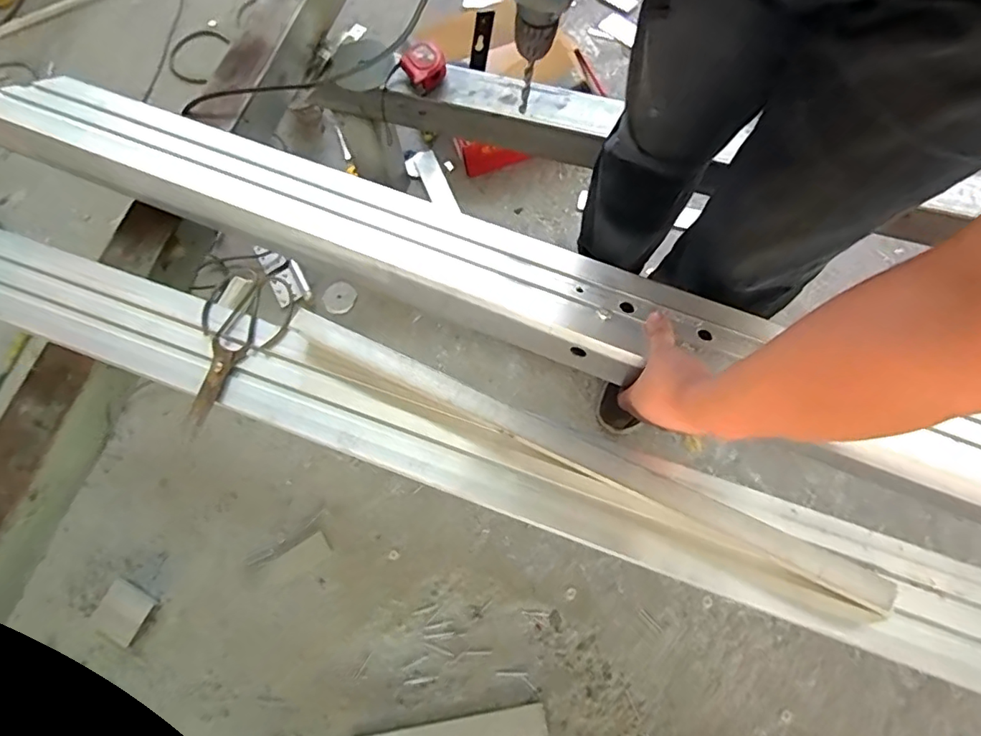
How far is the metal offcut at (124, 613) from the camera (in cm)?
94.7
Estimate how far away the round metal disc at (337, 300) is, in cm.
112.7
